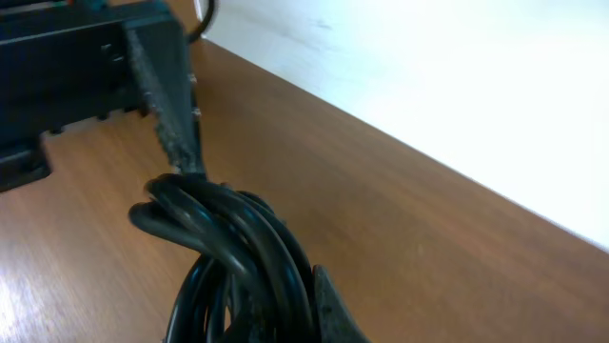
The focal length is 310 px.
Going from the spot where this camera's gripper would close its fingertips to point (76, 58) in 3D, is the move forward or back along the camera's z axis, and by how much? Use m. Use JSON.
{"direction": "forward", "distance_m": 0.024}

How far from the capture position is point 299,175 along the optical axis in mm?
566

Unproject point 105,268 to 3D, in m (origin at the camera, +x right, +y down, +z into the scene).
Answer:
(-0.278, 0.139, 0.433)

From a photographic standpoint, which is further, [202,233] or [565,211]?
[565,211]

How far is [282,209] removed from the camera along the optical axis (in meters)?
0.511

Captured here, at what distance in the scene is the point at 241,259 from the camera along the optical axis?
8.4 cm

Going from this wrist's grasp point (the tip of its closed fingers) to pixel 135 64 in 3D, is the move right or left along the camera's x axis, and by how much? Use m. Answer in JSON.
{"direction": "left", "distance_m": 0.062}

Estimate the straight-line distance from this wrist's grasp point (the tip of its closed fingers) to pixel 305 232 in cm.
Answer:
38.9

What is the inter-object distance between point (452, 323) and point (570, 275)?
19.8 cm

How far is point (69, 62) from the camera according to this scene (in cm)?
11.9

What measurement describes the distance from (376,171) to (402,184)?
5.4 cm

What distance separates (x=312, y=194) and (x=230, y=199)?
443 millimetres

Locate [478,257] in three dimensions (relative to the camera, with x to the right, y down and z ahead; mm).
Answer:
(258, 128, 450)

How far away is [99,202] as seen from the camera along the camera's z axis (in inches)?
20.35

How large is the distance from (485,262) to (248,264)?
0.469 metres

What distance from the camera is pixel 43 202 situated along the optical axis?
1.693 feet

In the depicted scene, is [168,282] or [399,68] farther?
[399,68]

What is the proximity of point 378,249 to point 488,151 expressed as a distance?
0.256m

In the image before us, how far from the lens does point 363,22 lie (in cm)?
56.4

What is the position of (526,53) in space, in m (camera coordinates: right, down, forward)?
(0.302, -0.156, 0.411)

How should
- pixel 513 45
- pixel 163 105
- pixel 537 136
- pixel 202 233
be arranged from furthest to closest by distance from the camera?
pixel 537 136 > pixel 513 45 > pixel 163 105 > pixel 202 233

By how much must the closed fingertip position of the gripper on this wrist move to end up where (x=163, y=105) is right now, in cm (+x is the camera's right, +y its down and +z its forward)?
(-5.0, -5.8, 1.6)

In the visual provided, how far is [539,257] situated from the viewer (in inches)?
17.66

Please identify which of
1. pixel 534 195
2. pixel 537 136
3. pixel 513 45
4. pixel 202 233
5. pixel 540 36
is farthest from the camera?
pixel 534 195

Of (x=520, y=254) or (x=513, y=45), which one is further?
(x=520, y=254)

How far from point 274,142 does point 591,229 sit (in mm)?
540

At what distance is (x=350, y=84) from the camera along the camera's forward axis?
2.172 feet
